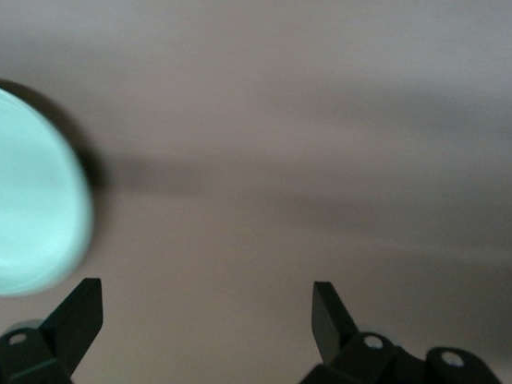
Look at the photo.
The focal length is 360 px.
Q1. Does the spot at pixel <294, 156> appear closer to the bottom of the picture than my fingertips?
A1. no

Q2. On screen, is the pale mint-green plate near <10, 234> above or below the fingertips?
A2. above

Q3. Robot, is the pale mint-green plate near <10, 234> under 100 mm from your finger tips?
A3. no

